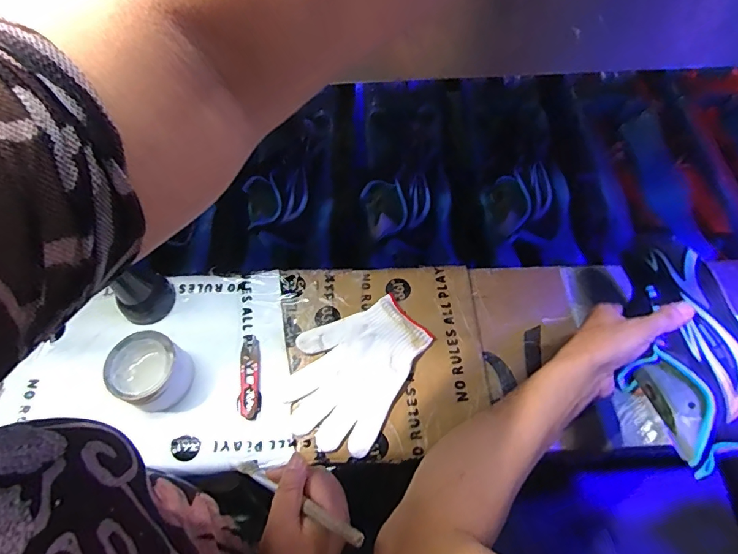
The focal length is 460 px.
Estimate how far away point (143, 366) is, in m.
0.520
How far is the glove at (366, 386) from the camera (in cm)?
56.3
